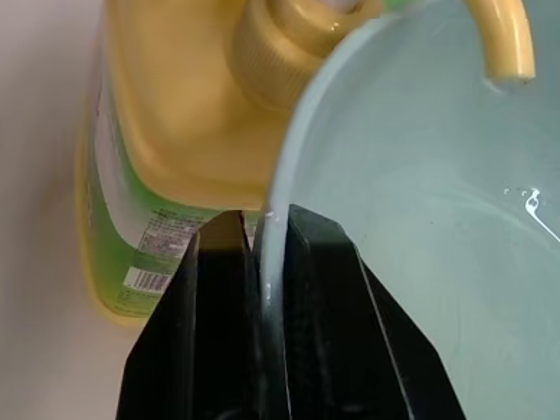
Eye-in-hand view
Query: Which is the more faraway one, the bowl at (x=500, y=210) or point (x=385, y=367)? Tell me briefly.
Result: The bowl at (x=500, y=210) is farther.
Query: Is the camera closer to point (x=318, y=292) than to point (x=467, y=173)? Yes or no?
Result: yes
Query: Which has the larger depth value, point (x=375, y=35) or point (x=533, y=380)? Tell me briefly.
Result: Point (x=533, y=380), I'd say.
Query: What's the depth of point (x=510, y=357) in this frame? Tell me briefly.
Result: 13.8 cm or so.
